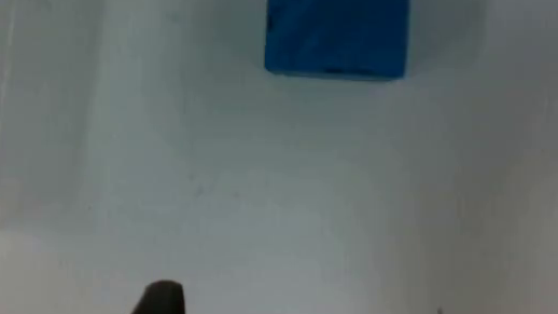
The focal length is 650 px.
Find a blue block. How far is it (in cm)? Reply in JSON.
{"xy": [340, 2], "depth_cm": 23.4}
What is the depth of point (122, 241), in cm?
30.5
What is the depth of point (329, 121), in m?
0.29
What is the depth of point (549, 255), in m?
0.28
